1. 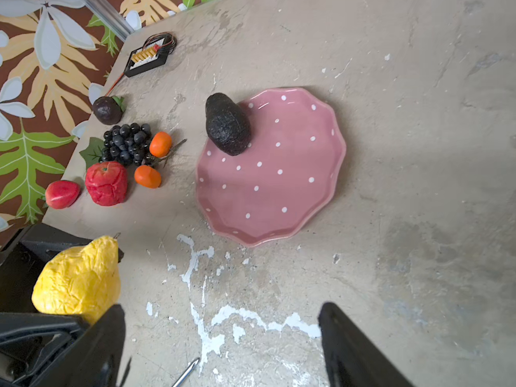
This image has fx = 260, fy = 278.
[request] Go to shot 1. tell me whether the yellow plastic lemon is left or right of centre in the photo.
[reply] left
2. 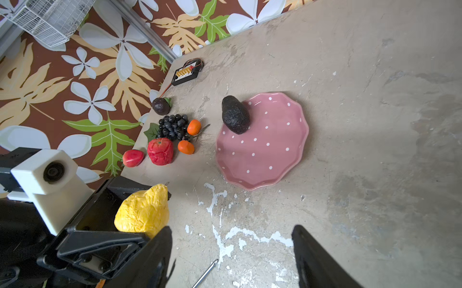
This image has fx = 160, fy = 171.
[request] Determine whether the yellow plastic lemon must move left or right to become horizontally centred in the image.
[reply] right
